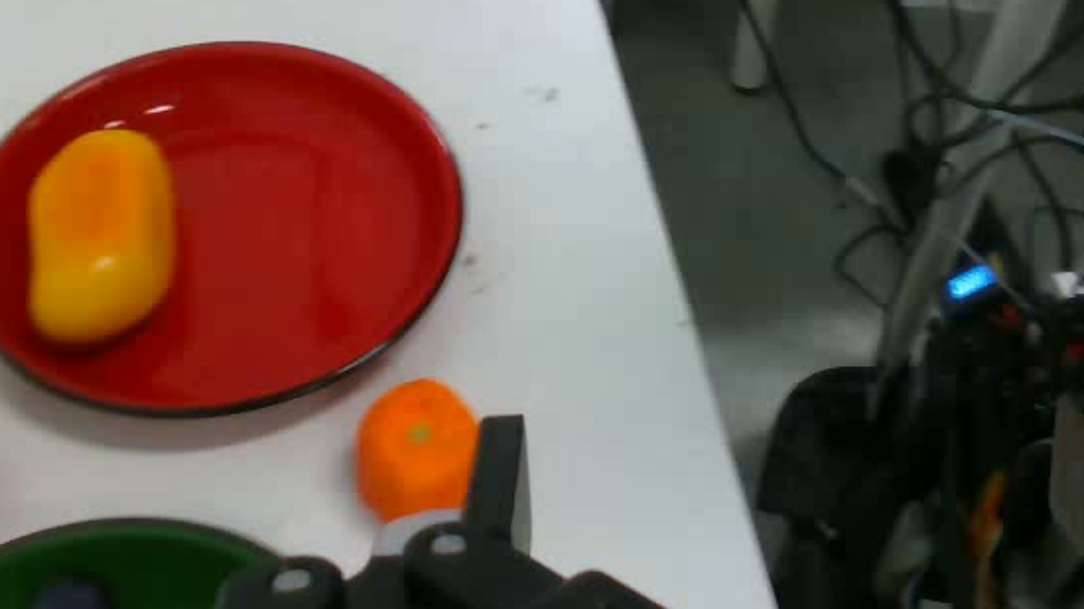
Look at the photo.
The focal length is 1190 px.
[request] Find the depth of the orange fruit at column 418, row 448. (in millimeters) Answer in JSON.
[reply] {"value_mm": 505}
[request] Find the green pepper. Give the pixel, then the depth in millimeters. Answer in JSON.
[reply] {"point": null, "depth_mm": null}
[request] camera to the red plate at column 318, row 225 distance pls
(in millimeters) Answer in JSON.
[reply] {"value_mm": 634}
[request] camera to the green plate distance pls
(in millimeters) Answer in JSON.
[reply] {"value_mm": 493}
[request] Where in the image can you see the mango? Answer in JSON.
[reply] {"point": [103, 237]}
